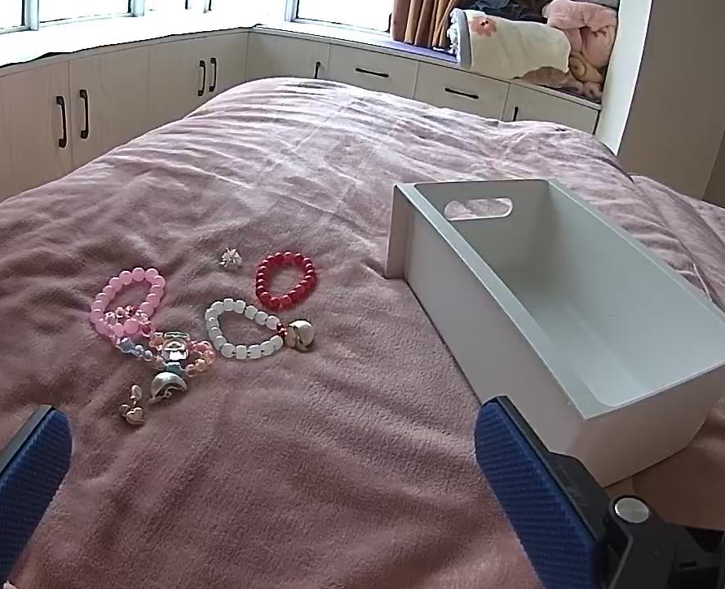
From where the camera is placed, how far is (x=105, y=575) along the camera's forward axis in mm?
204

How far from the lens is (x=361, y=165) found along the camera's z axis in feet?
2.259

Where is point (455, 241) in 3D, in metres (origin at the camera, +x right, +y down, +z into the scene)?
(0.069, -0.038, 0.366)

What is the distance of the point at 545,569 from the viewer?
8.5 centimetres

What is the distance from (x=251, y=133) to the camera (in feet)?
2.354

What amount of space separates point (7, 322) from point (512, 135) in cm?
87.1

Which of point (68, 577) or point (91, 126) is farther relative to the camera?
point (91, 126)

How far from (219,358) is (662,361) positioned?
353mm

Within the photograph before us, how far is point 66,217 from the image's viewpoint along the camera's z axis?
1.462ft

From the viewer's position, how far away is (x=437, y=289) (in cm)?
41.6

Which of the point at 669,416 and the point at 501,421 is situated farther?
the point at 669,416

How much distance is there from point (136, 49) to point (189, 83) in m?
0.344

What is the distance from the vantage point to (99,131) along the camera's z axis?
3.749 feet

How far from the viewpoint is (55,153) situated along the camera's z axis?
3.299 ft

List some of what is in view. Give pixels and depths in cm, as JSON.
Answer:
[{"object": "white bin", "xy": [561, 306], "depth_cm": 47.8}]

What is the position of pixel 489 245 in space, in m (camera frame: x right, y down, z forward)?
(0.134, -0.049, 0.512)

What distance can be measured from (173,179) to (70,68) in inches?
28.60

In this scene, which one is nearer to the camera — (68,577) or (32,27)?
(68,577)
